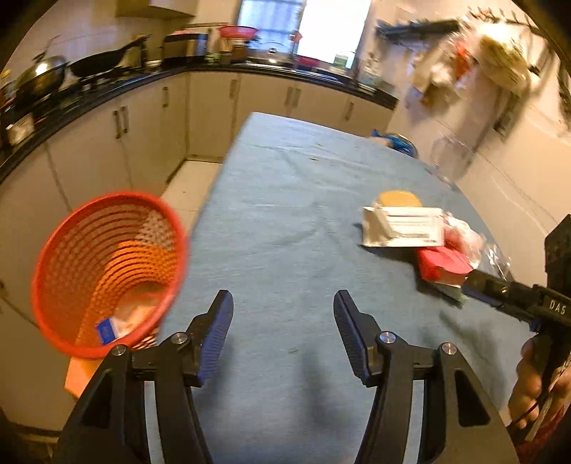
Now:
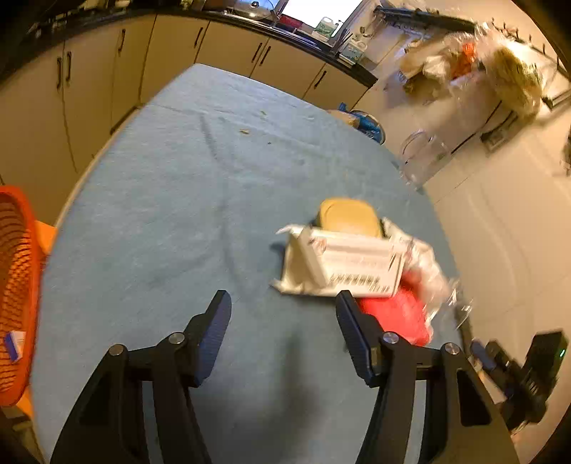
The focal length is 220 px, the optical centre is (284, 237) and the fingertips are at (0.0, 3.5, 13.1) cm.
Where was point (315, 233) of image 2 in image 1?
[380, 207]
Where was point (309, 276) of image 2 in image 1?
[382, 231]
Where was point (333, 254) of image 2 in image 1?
[393, 220]
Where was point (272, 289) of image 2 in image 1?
[360, 246]
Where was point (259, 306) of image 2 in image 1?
[354, 256]
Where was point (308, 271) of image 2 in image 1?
[380, 227]
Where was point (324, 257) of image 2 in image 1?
[388, 219]
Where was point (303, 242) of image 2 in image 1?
[375, 210]
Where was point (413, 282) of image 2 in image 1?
[454, 239]
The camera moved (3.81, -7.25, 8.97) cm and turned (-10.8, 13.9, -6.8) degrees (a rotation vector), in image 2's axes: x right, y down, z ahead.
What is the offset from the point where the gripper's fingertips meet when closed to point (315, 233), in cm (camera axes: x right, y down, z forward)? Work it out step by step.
Match in image 1: (380, 207)
Lens distortion: small
With the camera's turn undone = (380, 207) rotated by (10.8, -13.9, 6.8) degrees = (329, 175)
Shift in y = 175 − 233 = -58 px
Pixels from centre = 175 − 237 = -62 px
Depth = (focal length × move down − pixels from centre × move ahead) / shift = (220 × (-7.25) − (-62) × 8.97) / (-58) = (-1595 − (-556.14)) / (-58) = -1038.86 / (-58) = 17.9 cm
Right of the camera = (x − centre x) × depth / focal length = (315 − 284) × 17.9 / 220 = 2.5 cm
Down from the camera = (y − centre y) × depth / focal length = (233 − 237) × 17.9 / 220 = -0.3 cm
From the fingertips = (right, down, depth) − fingertips = (2.5, -0.3, 17.9) − (0.0, 3.5, 13.1) = (2.5, -3.8, 4.8) cm
Would closing now pinch that exact spot? no
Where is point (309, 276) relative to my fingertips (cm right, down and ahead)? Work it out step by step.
Match in image 1: (382, 231)
Lens distortion: small
With the camera's turn undone = (382, 231) rotated by (10.8, -13.9, 6.8) degrees = (327, 199)
Shift in y = 199 − 276 = -77 px
Pixels from centre = 199 − 237 = -38 px
Depth = (focal length × move down − pixels from centre × move ahead) / shift = (220 × (-7.25) − (-38) × 8.97) / (-77) = (-1595 − (-340.86)) / (-77) = -1254.14 / (-77) = 16.3 cm
Right of the camera = (x − centre x) × depth / focal length = (309 − 284) × 16.3 / 220 = 1.9 cm
Down from the camera = (y − centre y) × depth / focal length = (276 − 237) × 16.3 / 220 = 2.9 cm
From the fingertips = (right, down, depth) − fingertips = (1.9, 2.9, 16.3) − (0.0, 3.5, 13.1) = (1.9, -0.6, 3.2) cm
Would closing now pinch that exact spot? no
